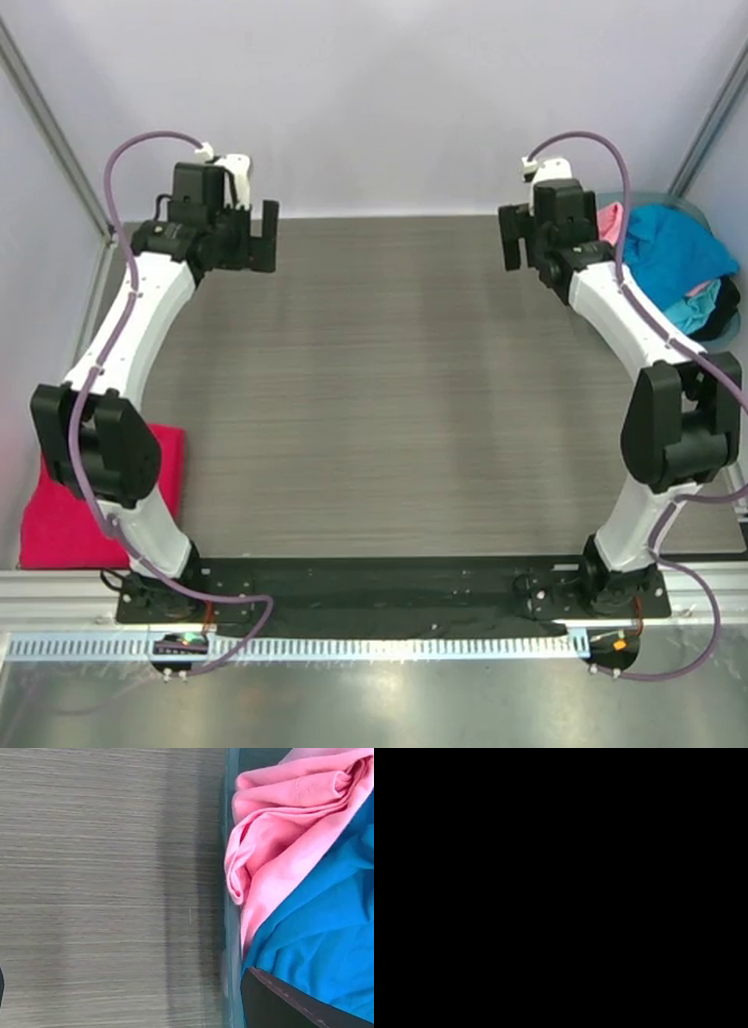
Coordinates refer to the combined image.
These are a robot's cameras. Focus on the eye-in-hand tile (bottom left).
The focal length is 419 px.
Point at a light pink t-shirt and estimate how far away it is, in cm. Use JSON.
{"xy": [285, 815], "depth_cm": 26.3}
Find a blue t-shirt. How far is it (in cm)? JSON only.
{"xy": [364, 899], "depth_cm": 27.5}
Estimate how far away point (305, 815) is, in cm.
25.8
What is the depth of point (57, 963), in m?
0.330
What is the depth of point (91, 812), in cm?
35.3
